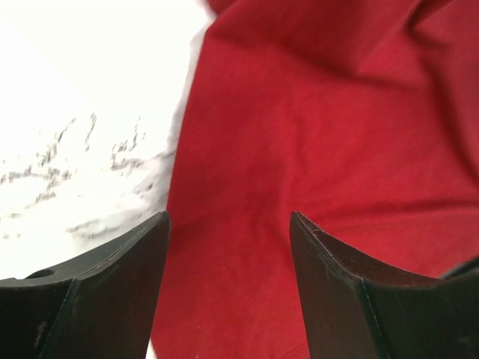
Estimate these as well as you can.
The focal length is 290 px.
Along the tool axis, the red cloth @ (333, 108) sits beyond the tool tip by 10 cm.
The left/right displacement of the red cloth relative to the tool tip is 7 cm to the right.
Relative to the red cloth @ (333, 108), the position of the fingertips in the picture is lower.
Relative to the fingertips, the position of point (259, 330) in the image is lower.
